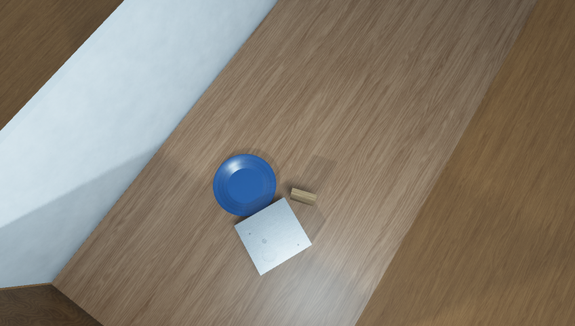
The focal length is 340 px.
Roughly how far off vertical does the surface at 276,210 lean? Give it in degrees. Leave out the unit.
90
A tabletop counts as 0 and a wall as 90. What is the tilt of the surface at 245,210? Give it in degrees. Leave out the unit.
25
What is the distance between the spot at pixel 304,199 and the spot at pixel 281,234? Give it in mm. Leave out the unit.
126
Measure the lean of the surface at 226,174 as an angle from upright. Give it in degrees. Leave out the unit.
67
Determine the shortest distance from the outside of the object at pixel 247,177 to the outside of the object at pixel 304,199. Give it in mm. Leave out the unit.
52
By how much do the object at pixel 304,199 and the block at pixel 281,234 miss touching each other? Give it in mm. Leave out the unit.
18
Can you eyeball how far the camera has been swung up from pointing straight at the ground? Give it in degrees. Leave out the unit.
15
